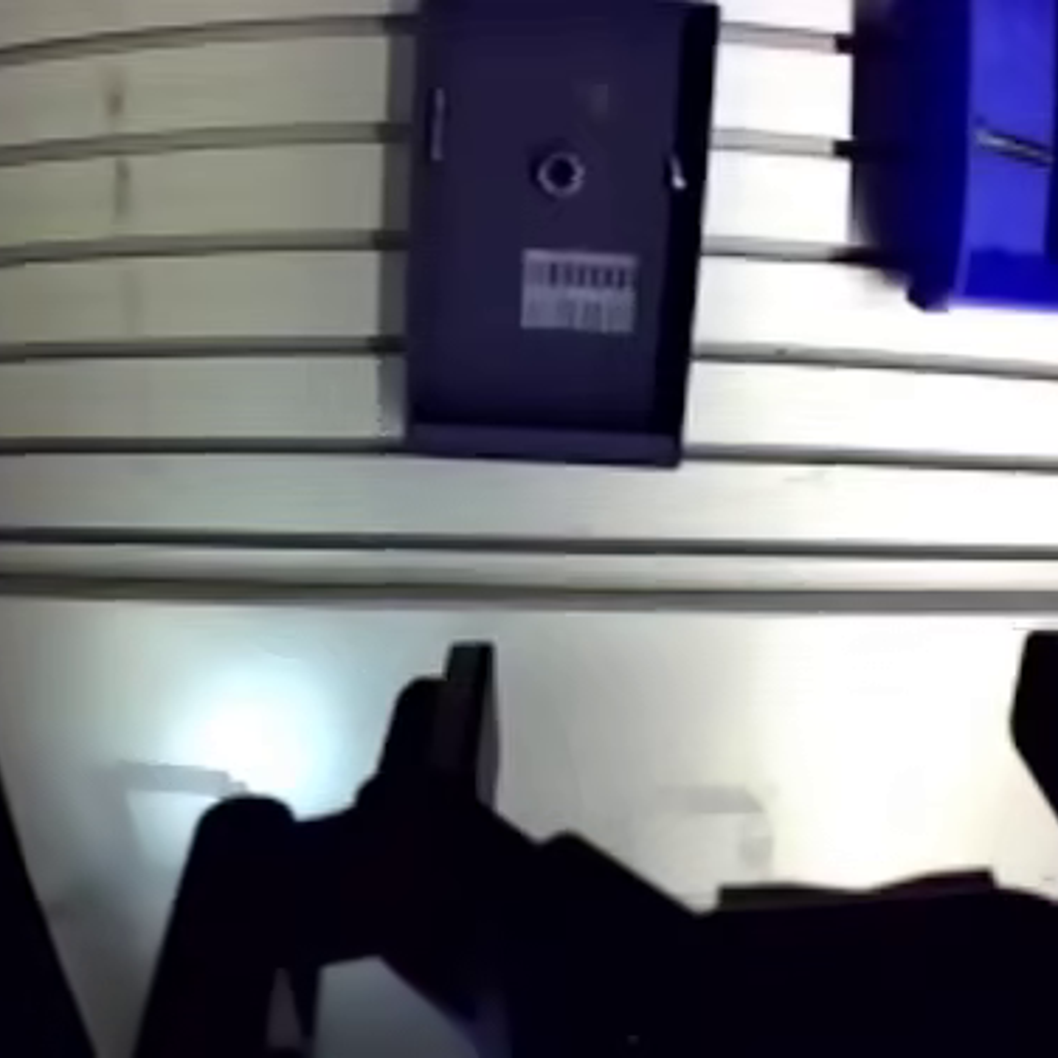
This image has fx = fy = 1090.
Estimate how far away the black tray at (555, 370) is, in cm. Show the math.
Actual size ≈ 12.7 cm
Edge pixels: (410, 220), (702, 235)
Apparent size = √((702 - 410)² + (235 - 220)²) = 292 px
Distance = focal length · actual size / apparent size = 1090 · 12.7 / 292 = 47.4 cm
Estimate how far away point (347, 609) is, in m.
0.531
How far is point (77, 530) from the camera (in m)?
0.527
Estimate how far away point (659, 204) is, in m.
0.462
